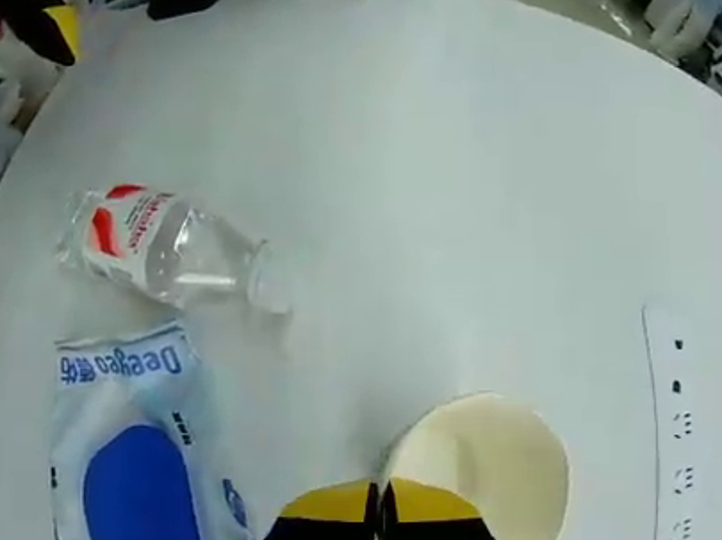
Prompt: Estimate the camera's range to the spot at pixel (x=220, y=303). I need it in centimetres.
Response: 20.1 cm

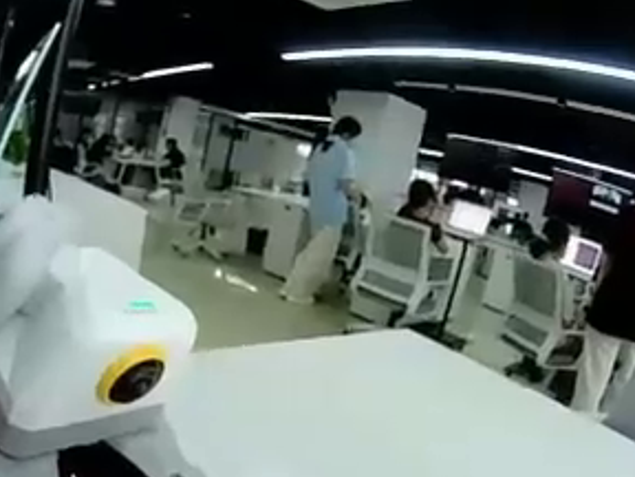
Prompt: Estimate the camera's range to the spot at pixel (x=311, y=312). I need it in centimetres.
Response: 360.8 cm

